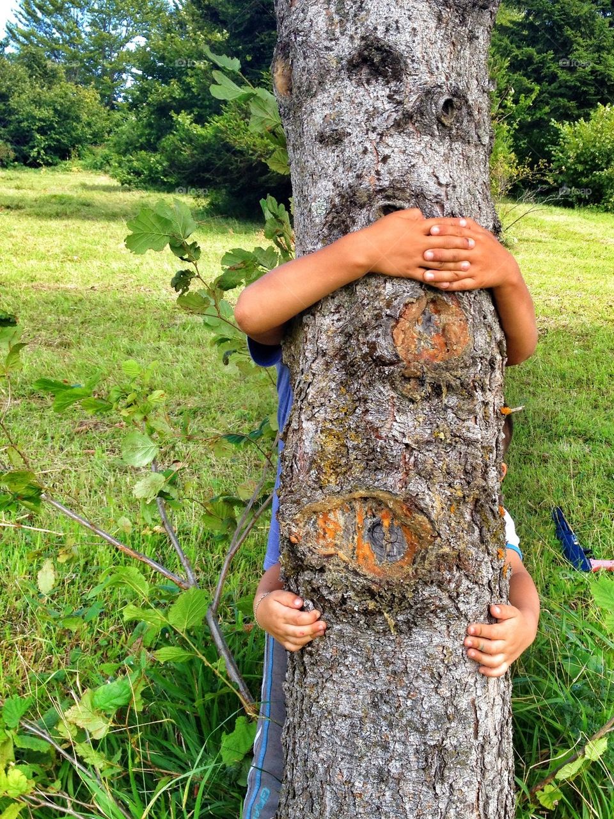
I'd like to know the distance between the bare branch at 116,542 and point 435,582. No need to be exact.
16 inches
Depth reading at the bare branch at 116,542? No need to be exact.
41 inches
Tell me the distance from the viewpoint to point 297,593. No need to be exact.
33 inches
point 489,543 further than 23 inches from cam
yep
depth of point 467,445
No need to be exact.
32 inches
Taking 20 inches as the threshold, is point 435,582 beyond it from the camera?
yep
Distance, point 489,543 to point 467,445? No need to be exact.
4 inches
